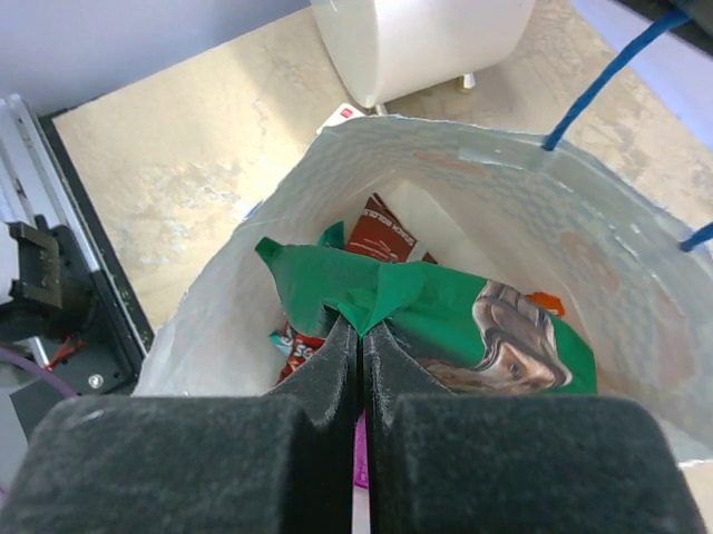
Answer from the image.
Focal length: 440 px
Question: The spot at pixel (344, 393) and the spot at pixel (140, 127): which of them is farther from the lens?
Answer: The spot at pixel (140, 127), I'd say.

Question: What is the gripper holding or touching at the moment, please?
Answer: A green wrapper.

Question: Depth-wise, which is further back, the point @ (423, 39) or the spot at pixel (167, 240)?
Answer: My answer is the spot at pixel (167, 240).

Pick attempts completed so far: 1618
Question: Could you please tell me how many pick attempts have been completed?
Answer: So far, 1618 pick attempts have been completed.

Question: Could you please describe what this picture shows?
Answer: A dark two-fingered gripper is over an open white bag or bin with colourful wrappers inside, on a beige surface with a white object and some dark hardware nearby.

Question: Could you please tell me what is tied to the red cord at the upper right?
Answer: The cord is blue, not red.

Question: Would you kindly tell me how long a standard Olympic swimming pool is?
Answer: A standard Olympic swimming pool is 50 metres long.

